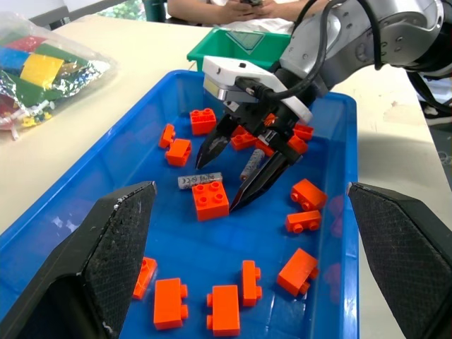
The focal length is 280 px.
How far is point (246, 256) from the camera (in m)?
0.241
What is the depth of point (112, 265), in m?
0.067
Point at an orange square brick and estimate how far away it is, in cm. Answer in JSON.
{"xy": [223, 321], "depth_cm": 19.2}
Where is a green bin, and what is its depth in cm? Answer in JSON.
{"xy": [217, 44], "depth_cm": 46.8}
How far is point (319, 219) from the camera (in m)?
0.252
